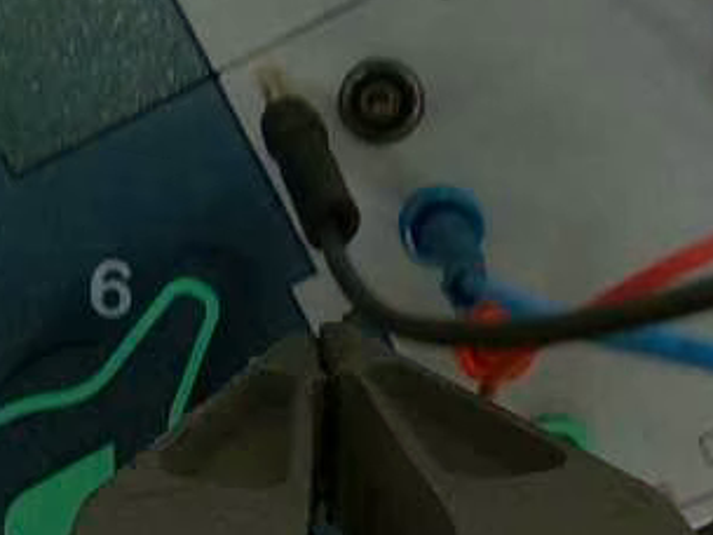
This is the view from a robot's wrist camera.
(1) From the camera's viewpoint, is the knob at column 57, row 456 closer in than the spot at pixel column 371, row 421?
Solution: no
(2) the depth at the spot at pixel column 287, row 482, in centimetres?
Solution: roughly 9.1 centimetres
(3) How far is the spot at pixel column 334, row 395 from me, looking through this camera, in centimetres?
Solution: roughly 12.4 centimetres
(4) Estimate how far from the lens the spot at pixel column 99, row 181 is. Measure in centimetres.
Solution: roughly 16.0 centimetres
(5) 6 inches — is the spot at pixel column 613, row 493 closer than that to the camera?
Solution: yes
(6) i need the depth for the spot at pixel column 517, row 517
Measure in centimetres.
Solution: roughly 8.5 centimetres
